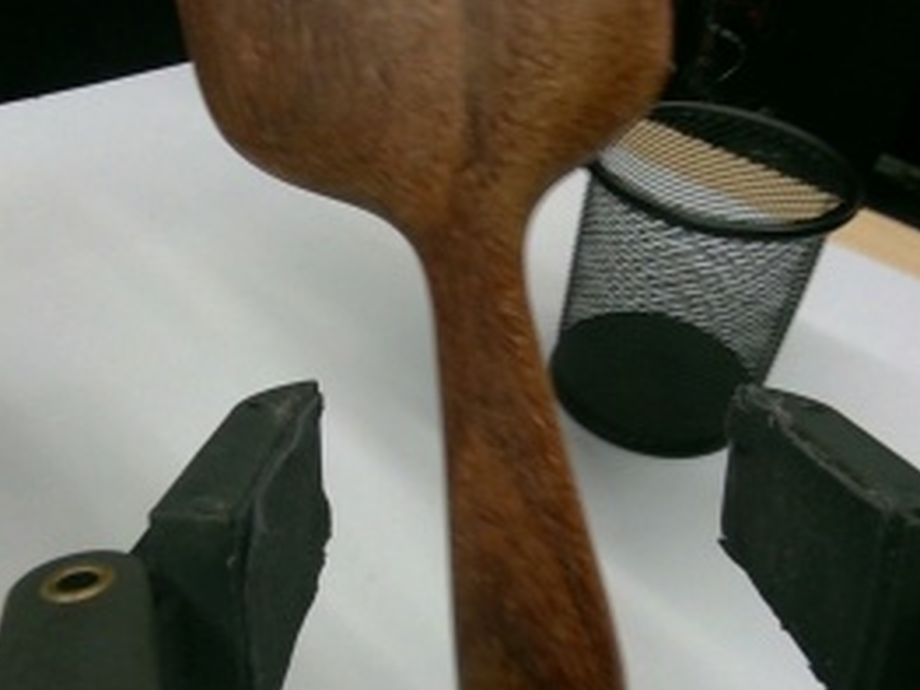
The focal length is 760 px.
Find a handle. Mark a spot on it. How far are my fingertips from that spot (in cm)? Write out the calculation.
Where the fingertips would meet: pixel (520, 436), depth ≈ 11.2 cm
Handle: pixel (536, 639), depth ≈ 12.8 cm
Forward = object depth − fingertip depth = 12.8 − 11.2 = 1.6 cm
Right of the fingertips ≈ 0.4 cm
Down from the fingertips ≈ 3.5 cm
Straight-line distance = √(forward² + right² + down²) = √(1.6² + 0.4² + 3.5²) = 3.9 cm
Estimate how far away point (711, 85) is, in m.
1.896
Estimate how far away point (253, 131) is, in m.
0.133
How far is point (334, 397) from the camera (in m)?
0.291
